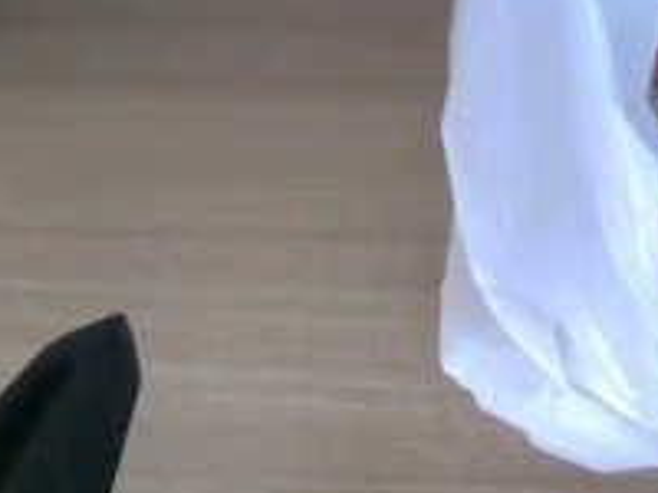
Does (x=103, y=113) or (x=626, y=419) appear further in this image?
(x=103, y=113)

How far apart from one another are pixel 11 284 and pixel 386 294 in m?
0.171

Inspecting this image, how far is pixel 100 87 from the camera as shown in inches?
23.69

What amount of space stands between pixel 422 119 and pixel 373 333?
0.141 meters

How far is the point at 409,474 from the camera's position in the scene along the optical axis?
0.431 meters

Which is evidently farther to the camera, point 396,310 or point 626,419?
point 396,310

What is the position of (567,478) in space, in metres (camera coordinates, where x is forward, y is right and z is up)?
(0.424, 0.097, -0.094)

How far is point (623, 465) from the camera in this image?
404 mm

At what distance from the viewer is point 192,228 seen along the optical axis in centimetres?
53.0

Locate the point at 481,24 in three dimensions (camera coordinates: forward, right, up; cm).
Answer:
(42.3, 6.0, 8.3)

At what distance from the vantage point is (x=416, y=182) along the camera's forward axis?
54.1 centimetres

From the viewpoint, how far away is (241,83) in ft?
1.959

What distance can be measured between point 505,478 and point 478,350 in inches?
2.12

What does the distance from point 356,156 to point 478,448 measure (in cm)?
18.1

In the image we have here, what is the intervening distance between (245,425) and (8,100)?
0.812 feet

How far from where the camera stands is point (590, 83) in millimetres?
359

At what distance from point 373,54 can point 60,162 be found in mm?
175

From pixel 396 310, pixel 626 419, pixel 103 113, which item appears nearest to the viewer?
pixel 626 419

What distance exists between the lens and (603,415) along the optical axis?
382mm

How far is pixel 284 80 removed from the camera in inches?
23.51

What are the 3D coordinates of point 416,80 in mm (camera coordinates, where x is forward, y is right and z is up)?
(591, 48, 86)

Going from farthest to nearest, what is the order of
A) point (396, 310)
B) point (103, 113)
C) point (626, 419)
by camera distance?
1. point (103, 113)
2. point (396, 310)
3. point (626, 419)
